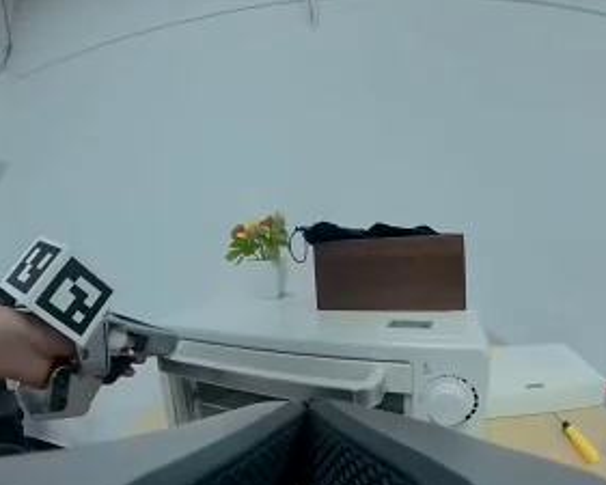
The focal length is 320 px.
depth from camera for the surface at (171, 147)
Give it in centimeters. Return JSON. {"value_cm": 127.4}
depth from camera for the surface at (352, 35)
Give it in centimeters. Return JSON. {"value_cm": 119.9}
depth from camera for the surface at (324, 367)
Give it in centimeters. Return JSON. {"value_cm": 32.7}
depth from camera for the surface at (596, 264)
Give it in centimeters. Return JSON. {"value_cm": 107.4}
